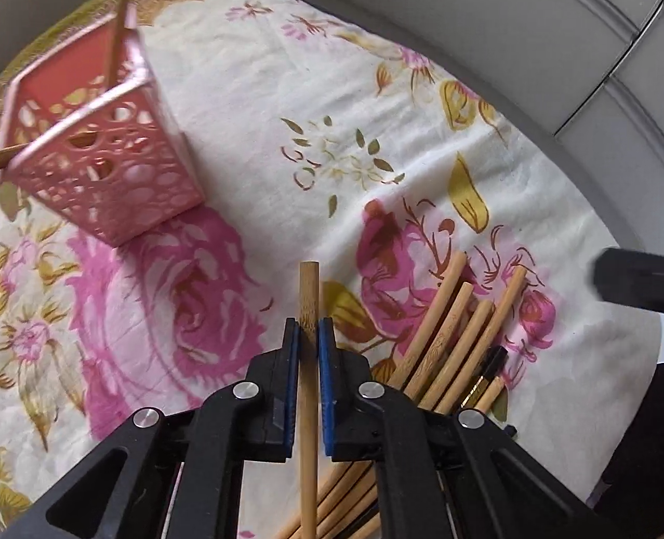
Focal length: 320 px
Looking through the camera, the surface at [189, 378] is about 15 centimetres away.
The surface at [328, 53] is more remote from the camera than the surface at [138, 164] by 10 centimetres.
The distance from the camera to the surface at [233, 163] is 18 centimetres.
